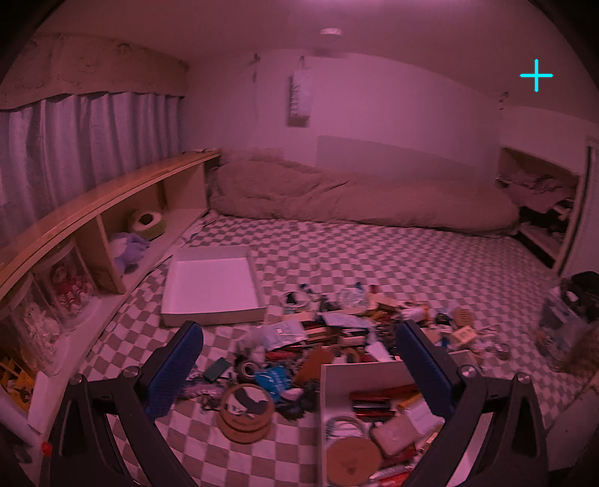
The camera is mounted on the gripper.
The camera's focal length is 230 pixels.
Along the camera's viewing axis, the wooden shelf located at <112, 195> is 44.8 centimeters out.
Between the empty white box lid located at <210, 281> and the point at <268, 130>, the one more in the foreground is the empty white box lid located at <210, 281>.
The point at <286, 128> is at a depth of 119.3 centimeters.
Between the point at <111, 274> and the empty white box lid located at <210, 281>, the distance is 31.5 centimeters.
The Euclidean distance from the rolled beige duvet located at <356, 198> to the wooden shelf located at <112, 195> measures 103.9 centimeters.
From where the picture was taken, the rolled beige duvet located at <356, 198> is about 110.8 centimeters away.
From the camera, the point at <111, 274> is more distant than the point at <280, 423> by 15.4 centimeters.
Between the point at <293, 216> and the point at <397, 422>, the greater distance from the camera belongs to the point at <293, 216>.
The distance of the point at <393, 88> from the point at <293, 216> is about 101.4 centimeters.
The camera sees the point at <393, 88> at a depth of 101.7 centimeters.
